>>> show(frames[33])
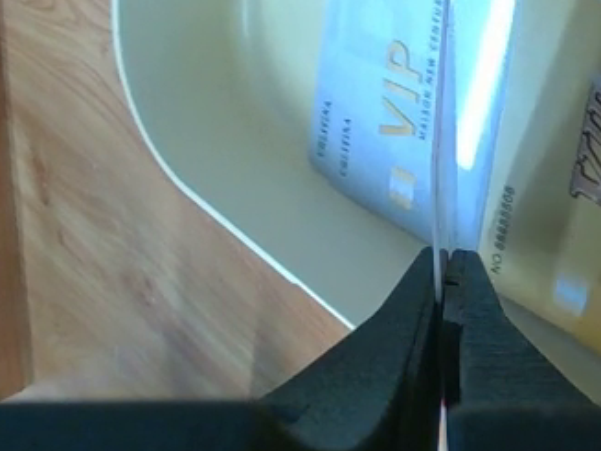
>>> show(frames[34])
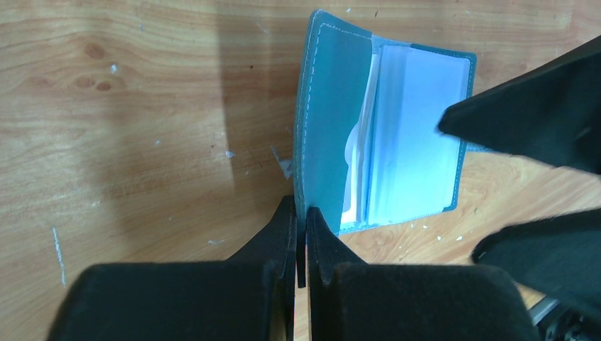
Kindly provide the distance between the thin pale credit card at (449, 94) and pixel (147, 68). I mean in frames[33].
Close to 91 mm.
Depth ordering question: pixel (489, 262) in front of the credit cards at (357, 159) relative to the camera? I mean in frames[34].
Yes
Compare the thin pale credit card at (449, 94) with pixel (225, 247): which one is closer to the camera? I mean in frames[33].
It's the thin pale credit card at (449, 94).
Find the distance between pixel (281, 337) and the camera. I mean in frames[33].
It's 303 mm away.
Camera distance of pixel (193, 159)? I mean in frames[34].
125 mm from the camera.
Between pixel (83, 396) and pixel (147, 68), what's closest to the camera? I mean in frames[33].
Pixel (147, 68) sits closer.
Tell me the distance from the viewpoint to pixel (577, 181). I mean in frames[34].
Maybe 335 mm.
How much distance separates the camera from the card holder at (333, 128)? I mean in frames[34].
The card holder at (333, 128) sits about 133 mm away.
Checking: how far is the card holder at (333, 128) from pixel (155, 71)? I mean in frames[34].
73 mm
